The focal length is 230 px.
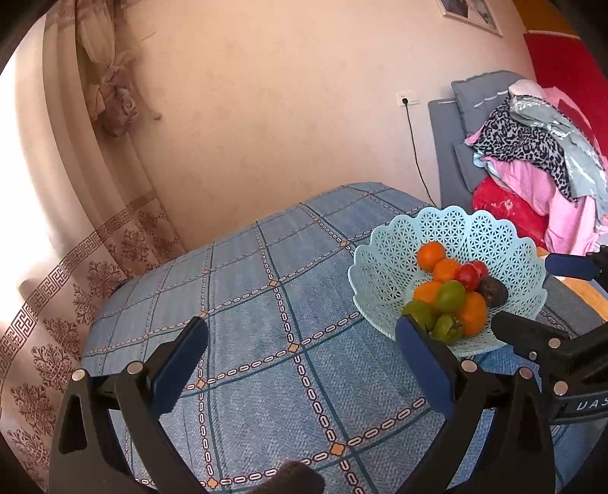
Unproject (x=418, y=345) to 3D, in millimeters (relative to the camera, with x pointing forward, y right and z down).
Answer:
(83, 49, 39)

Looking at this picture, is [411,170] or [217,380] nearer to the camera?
[217,380]

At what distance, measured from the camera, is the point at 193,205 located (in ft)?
3.690

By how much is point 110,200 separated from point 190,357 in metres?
0.867

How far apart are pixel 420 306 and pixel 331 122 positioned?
117.2 centimetres

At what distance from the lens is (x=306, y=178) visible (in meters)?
1.209

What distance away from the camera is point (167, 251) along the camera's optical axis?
1103 mm

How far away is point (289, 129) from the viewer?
1.071m

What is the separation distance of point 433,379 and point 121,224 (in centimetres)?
94.4

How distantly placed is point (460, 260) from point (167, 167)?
4.070 ft

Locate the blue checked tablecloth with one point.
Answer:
[266, 342]

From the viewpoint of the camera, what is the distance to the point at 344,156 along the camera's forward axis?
1197 millimetres

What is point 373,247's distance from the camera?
0.273 meters

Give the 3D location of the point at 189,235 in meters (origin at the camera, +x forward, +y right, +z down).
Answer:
(1.186, -0.617, -0.086)

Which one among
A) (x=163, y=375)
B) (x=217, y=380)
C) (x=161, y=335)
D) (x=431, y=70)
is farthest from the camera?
(x=431, y=70)

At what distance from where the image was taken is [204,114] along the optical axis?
3.055 feet

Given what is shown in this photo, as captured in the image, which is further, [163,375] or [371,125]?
[371,125]

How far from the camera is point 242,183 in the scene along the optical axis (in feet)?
3.742
